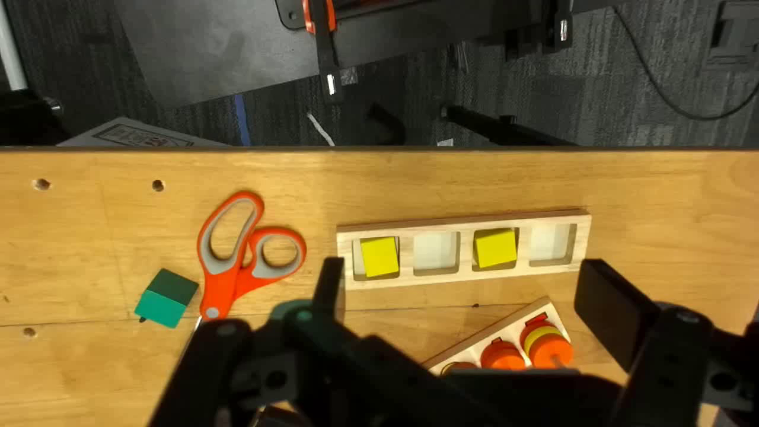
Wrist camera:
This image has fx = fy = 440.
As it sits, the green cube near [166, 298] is 33mm tall.
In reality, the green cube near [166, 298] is 31mm wide.
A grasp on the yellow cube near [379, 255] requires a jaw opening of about 28mm.
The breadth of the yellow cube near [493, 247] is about 34mm.
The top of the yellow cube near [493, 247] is 19mm above the tabletop.
